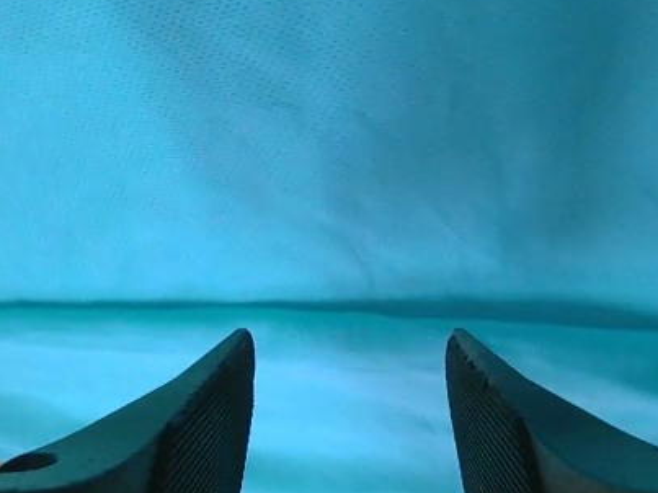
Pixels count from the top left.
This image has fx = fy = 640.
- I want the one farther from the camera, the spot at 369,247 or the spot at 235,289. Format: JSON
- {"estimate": "spot at 235,289"}
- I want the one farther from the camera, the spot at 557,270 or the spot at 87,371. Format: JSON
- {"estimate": "spot at 87,371"}
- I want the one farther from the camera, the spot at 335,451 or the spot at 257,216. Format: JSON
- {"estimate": "spot at 335,451"}
